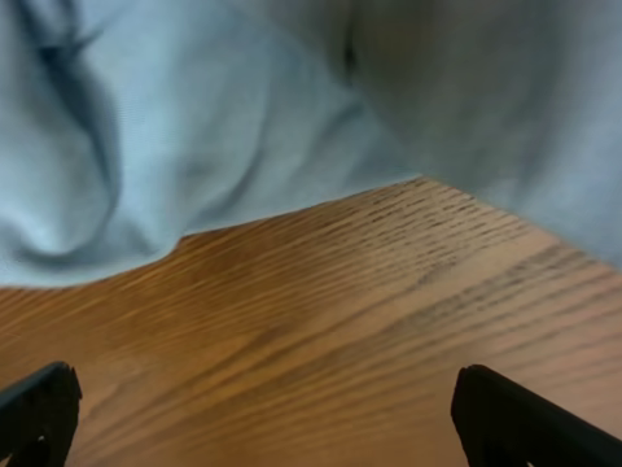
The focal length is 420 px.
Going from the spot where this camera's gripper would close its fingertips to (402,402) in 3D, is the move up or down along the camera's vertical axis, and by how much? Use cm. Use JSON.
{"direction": "down", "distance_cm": 4.3}

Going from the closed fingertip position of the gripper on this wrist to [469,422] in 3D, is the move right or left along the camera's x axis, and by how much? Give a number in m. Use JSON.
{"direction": "right", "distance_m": 0.044}

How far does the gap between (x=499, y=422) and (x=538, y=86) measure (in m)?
0.07

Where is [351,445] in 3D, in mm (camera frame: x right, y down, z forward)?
(21, 110, 222)

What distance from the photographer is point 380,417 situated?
20.5 cm

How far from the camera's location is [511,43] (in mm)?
96

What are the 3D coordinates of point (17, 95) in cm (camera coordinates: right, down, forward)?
(-7.7, -3.6, 10.1)

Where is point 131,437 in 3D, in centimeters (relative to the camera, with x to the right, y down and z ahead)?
(-11.4, 13.0, 25.6)

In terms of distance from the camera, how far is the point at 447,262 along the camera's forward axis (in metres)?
0.15

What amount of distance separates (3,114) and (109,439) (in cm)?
23.7

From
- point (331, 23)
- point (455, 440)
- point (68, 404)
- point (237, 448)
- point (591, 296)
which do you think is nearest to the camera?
point (68, 404)

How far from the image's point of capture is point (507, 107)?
0.10m

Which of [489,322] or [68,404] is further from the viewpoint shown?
[489,322]

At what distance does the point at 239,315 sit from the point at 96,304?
0.07 metres

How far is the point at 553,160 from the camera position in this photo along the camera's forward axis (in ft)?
0.34

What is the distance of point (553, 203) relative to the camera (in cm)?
11.0

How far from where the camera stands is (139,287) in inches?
7.13

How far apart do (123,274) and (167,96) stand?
3.43 inches

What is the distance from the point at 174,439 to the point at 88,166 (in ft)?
0.63

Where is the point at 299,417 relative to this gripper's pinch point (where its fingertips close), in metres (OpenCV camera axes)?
(0.004, 0.059, 0.121)

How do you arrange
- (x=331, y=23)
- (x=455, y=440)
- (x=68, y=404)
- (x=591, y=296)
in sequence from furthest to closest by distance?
(x=455, y=440)
(x=591, y=296)
(x=331, y=23)
(x=68, y=404)

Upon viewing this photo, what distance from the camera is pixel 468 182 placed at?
0.11 meters

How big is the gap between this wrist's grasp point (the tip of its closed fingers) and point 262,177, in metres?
0.07

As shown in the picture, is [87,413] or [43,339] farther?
[87,413]

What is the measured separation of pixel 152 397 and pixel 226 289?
0.10 meters

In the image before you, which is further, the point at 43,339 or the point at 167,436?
the point at 167,436

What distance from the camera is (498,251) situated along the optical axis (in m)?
0.15
